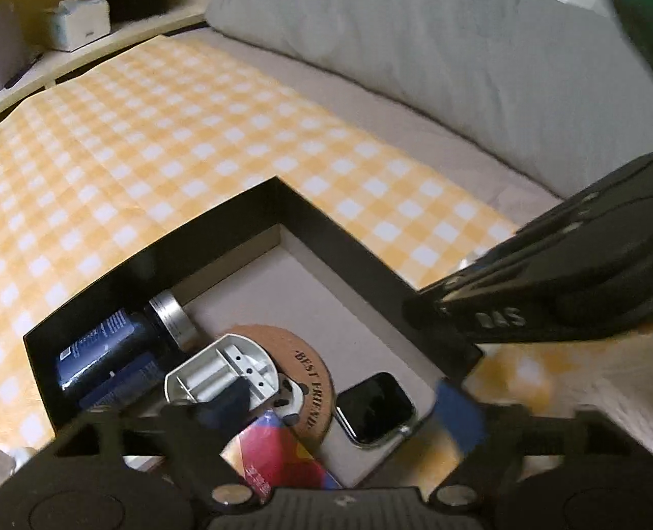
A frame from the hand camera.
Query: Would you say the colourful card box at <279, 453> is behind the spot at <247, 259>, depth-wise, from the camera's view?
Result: no
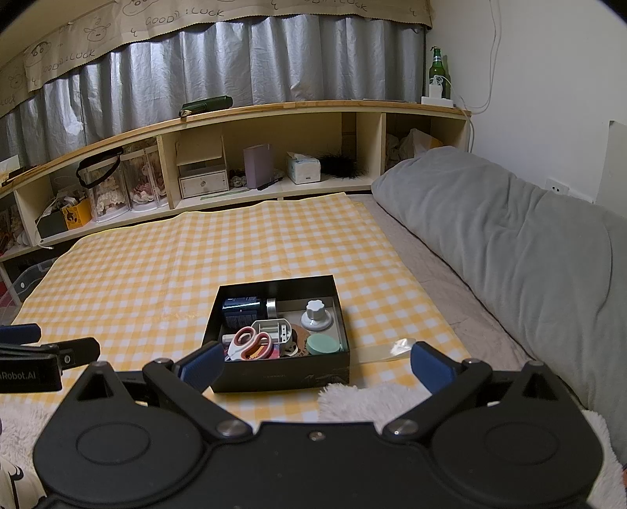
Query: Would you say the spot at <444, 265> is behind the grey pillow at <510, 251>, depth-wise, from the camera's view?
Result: yes
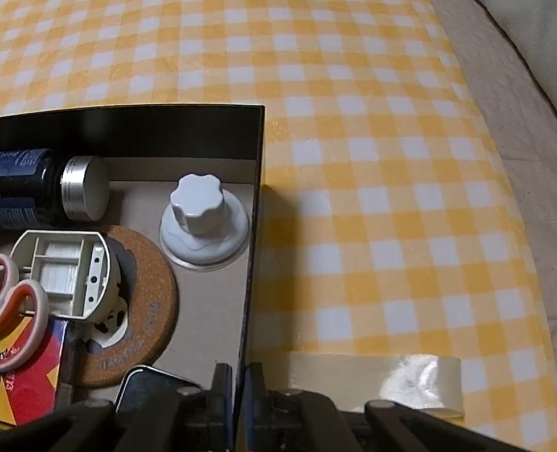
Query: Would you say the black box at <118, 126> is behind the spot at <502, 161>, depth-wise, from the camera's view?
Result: no
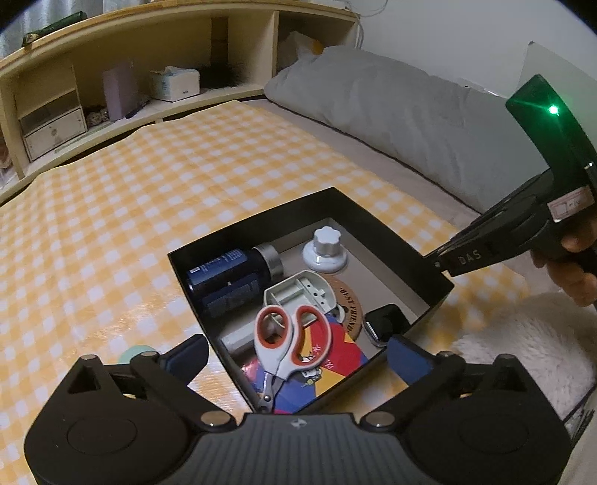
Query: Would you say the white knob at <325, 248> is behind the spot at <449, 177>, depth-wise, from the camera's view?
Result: no
